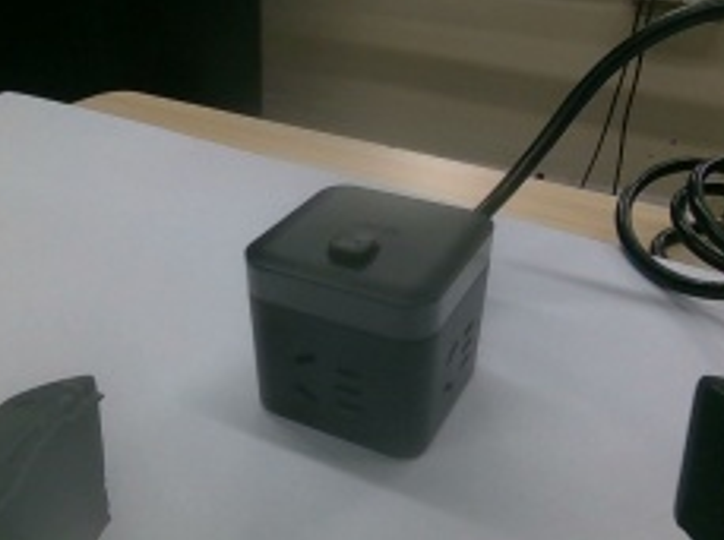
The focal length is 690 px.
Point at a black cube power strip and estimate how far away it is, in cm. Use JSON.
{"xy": [368, 266], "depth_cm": 18.4}
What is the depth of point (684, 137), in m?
1.245
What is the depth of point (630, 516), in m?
0.188
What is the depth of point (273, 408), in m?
0.222
